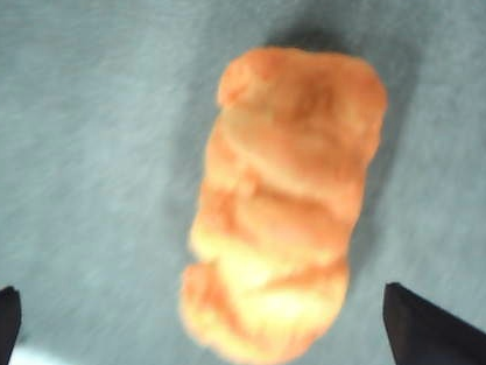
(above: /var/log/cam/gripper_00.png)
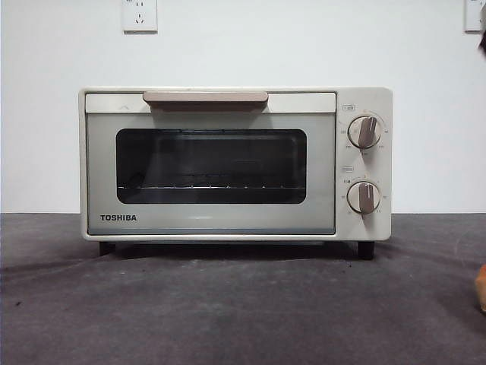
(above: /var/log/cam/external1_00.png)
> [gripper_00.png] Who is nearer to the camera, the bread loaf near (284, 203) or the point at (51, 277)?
the bread loaf near (284, 203)
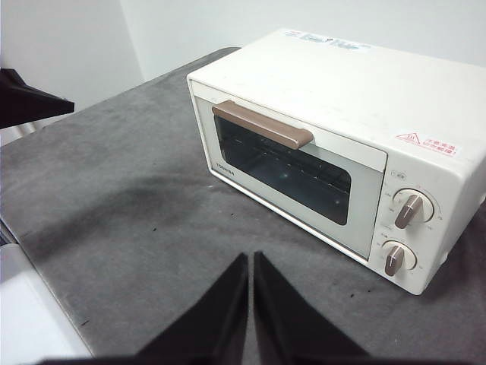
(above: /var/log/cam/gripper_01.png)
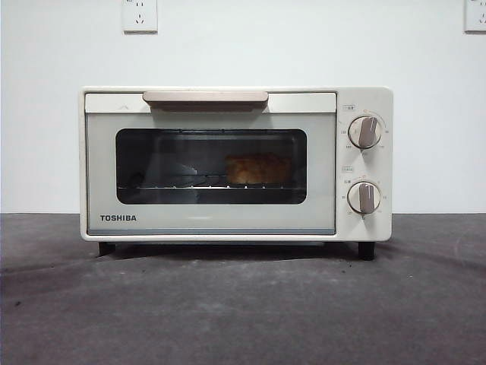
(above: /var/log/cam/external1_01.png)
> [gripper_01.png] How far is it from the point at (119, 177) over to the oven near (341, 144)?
~456 millimeters
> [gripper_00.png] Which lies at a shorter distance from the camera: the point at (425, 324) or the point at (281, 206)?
the point at (425, 324)
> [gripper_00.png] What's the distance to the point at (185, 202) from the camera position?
~221 millimeters
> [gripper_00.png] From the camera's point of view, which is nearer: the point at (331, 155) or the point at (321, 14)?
the point at (331, 155)
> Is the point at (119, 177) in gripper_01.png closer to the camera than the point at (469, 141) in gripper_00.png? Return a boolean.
false
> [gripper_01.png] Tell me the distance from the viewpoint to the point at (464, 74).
~388 millimeters
